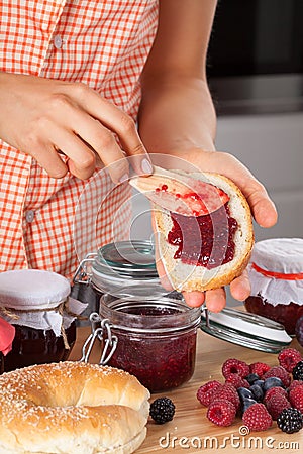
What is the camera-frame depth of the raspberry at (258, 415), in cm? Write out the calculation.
Edge pixels: (242, 418), (271, 418)
Real size across the line of sight ~ 2.4 cm
Size in pixels = 271 - 242 = 29 px
Focal length ~ 1180 px
Depth = focal length * real size / size in pixels = 1180 * 2.4 / 29 = 97.7 cm
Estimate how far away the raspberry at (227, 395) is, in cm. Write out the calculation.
Edge pixels: (213, 394), (240, 403)
Real size across the line of sight ~ 2.4 cm
Size in pixels = sqrt((240 - 213)**2 + (403 - 394)**2) = 28 px
Depth = focal length * real size / size in pixels = 1180 * 2.4 / 28 = 101.1 cm
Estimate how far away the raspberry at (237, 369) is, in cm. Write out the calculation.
Edge pixels: (221, 369), (249, 369)
Real size across the line of sight ~ 2.5 cm
Size in pixels = 249 - 221 = 28 px
Depth = focal length * real size / size in pixels = 1180 * 2.5 / 28 = 105.4 cm
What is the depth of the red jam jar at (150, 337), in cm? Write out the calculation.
Edge pixels: (99, 314), (200, 314)
Real size across the line of sight ~ 8.9 cm
Size in pixels = 200 - 99 = 101 px
Depth = focal length * real size / size in pixels = 1180 * 8.9 / 101 = 104.0 cm
